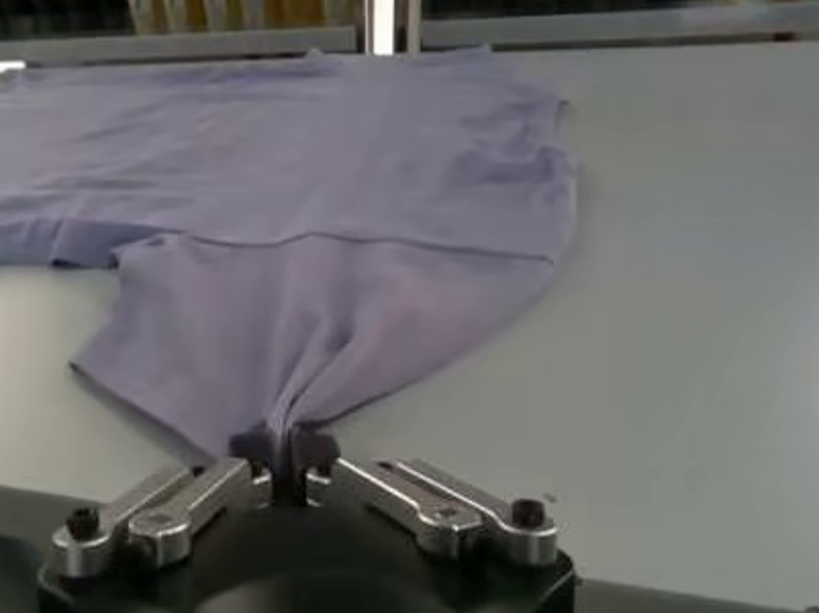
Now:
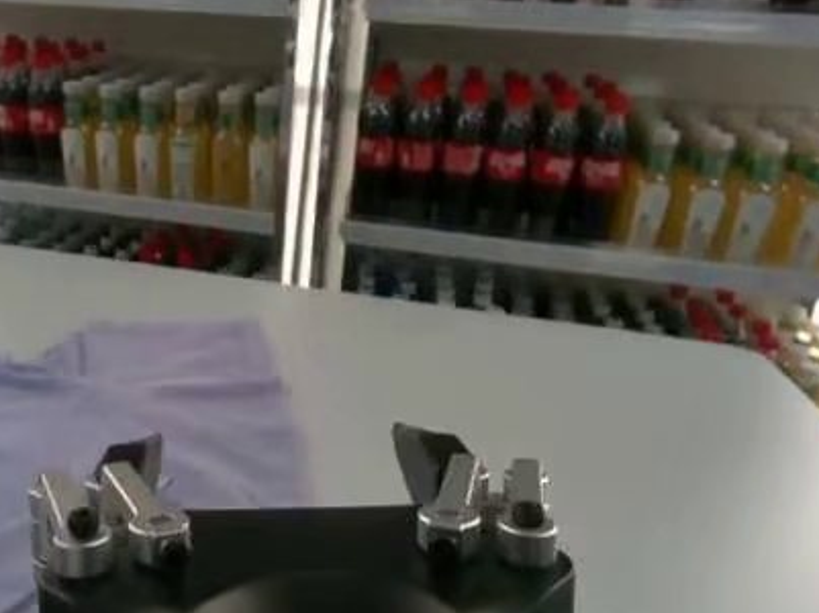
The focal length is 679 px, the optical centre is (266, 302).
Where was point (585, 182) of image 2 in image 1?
out of view
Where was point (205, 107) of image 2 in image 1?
out of view
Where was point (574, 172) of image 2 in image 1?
out of view
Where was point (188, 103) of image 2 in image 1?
out of view
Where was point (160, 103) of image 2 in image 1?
out of view
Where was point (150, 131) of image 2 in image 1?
out of view
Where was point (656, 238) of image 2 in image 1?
out of view
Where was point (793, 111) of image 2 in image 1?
out of view
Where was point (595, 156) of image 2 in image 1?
out of view
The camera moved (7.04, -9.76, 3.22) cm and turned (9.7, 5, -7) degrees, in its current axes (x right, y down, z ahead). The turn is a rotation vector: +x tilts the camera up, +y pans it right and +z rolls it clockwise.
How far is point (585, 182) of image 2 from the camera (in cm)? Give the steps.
In image 1: out of view, so can't triangulate
Depth ≈ 105.4 cm
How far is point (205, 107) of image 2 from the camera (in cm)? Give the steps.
In image 1: out of view, so can't triangulate
Depth ≈ 121.1 cm
